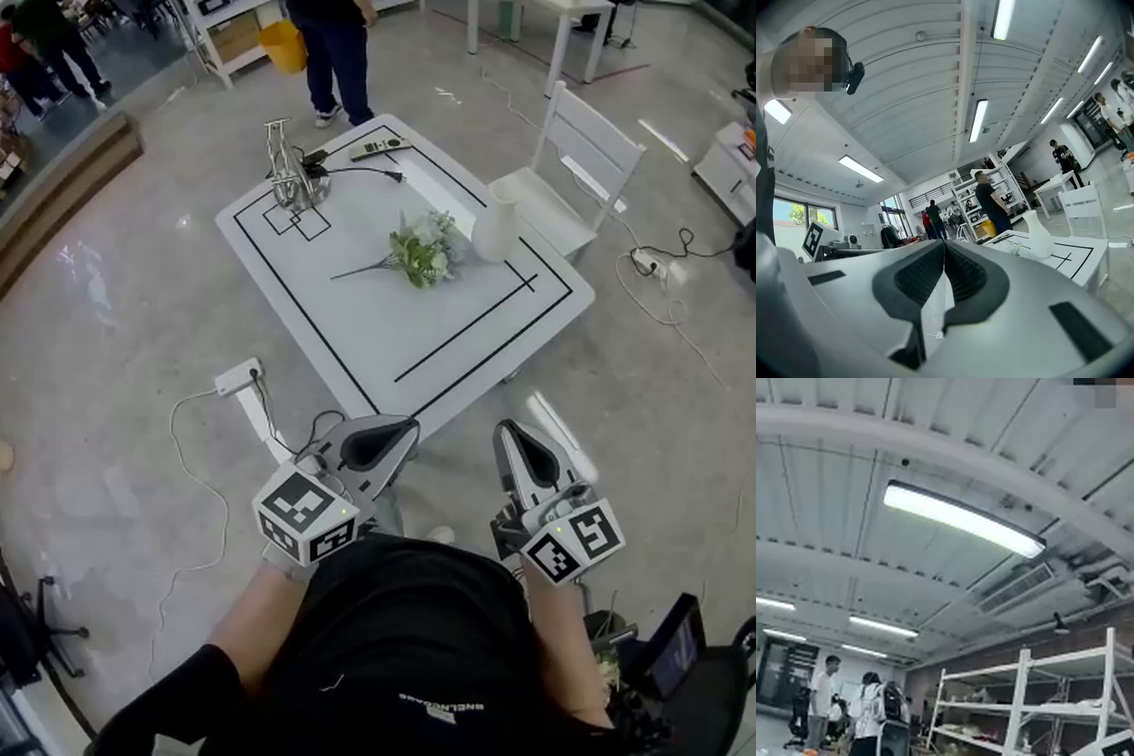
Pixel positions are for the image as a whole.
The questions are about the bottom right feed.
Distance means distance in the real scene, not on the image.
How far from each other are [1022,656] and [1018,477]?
1616 mm

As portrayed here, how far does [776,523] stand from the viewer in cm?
275.3

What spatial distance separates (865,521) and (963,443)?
4.159 feet

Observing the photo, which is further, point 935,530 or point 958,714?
point 958,714

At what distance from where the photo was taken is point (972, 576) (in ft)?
11.52

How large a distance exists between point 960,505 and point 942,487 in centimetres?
45.4

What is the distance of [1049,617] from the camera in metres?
3.37

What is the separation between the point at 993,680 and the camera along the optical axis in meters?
3.50

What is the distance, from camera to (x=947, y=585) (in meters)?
3.71

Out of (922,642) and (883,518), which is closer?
(883,518)

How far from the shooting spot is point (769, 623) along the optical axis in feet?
12.62

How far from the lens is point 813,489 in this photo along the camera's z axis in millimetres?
2366

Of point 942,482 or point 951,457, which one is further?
point 942,482

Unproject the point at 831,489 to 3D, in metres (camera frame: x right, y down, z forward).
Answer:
(-0.938, -0.742, 2.375)

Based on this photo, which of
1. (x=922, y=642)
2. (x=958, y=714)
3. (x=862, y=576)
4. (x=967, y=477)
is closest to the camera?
(x=967, y=477)

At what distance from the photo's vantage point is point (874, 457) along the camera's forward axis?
209.7cm

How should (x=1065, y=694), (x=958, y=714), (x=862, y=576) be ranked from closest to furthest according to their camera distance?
(x=1065, y=694) < (x=862, y=576) < (x=958, y=714)

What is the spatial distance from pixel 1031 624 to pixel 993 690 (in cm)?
103.2

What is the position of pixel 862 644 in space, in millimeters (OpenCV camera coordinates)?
(-1351, 1263, 4303)

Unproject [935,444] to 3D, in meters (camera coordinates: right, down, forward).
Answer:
(-0.028, -0.779, 1.847)

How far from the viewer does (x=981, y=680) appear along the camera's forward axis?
3.63 metres

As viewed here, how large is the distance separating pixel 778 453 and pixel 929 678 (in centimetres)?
412.8

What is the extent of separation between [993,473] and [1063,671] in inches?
73.25
